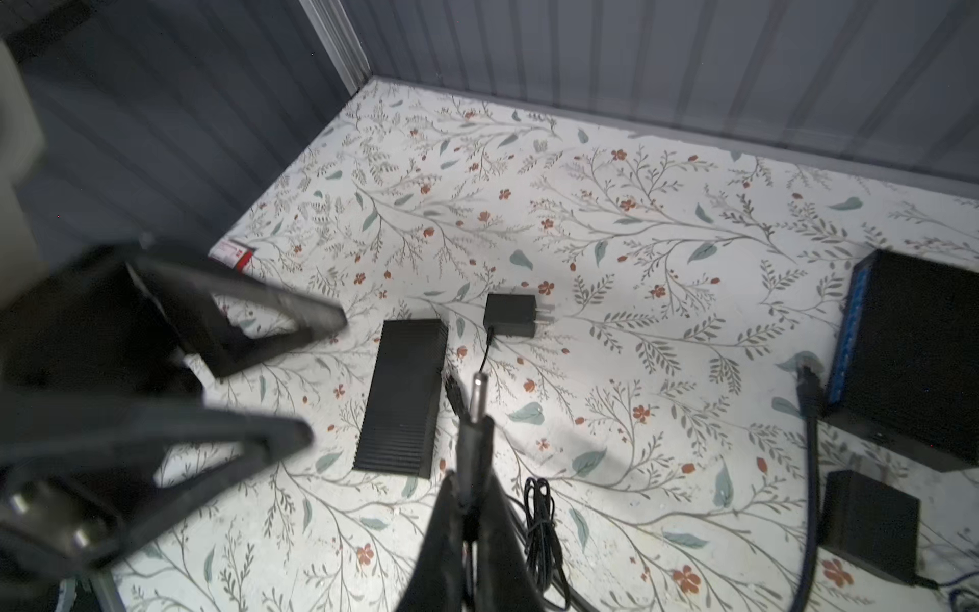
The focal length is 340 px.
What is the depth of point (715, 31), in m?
0.35
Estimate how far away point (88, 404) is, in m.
0.09
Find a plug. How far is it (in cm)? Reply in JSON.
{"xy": [474, 418], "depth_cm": 7.6}
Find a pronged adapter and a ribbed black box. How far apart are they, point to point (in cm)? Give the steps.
Pronged adapter: pixel (511, 315), depth ≈ 33.8 cm
Ribbed black box: pixel (406, 391), depth ≈ 33.0 cm
Difference in the image plane ≈ 12.3 cm
Depth difference = 33.8 - 33.0 = 0.8 cm
Distance = sqrt(difference in the image plane^2 + depth difference^2) = sqrt(12.3^2 + 0.8^2) = 12.3 cm
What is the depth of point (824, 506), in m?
0.24
